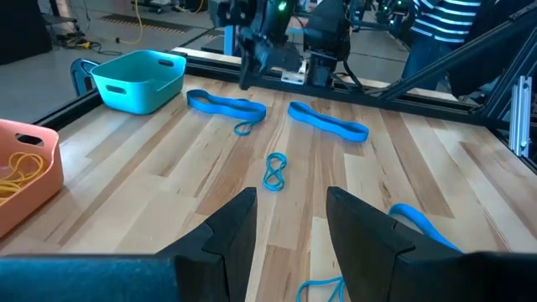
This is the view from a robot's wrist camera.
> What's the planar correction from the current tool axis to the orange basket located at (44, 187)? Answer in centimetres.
left 23.1, down 6.5
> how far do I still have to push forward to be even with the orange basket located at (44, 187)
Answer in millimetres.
137
